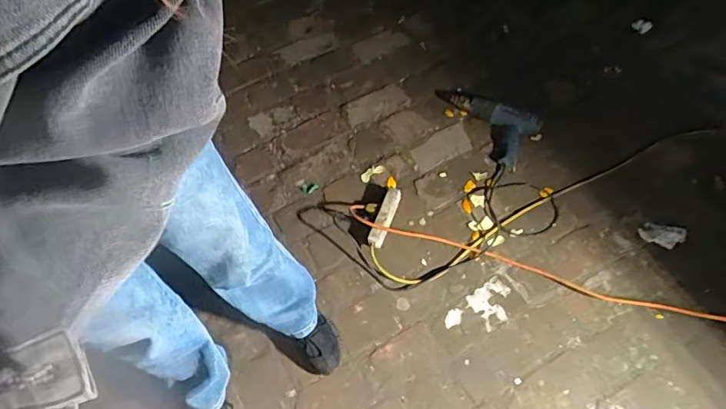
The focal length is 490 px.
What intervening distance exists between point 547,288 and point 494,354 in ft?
0.703

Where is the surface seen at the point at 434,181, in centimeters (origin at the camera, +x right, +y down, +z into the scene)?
(19.8, -6.5, 135.6)

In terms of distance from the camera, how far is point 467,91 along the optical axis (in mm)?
1408

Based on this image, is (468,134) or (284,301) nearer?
(284,301)

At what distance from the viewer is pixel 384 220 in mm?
1271

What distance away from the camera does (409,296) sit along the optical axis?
4.062ft

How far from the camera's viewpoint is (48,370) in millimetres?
228

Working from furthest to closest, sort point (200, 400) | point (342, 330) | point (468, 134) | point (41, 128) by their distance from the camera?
1. point (468, 134)
2. point (342, 330)
3. point (200, 400)
4. point (41, 128)

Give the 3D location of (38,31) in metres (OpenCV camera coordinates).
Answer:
(-0.120, -0.064, 0.179)

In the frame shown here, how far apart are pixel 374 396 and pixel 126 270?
96.6cm

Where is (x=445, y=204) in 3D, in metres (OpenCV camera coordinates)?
(0.227, -0.001, 1.333)

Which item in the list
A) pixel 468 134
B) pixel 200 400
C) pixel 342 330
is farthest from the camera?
pixel 468 134

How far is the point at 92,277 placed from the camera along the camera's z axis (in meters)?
0.258

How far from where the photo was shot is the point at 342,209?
1.320 meters

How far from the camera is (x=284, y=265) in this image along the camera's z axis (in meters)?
1.020

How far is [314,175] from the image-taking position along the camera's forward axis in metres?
1.397

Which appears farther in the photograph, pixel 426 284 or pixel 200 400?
pixel 426 284

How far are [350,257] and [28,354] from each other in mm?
1063

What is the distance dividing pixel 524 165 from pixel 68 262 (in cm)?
116.0

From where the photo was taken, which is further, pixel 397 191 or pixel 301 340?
pixel 397 191

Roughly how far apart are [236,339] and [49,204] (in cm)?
101.6

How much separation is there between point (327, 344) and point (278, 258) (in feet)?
0.950

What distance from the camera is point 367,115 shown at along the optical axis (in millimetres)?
1439
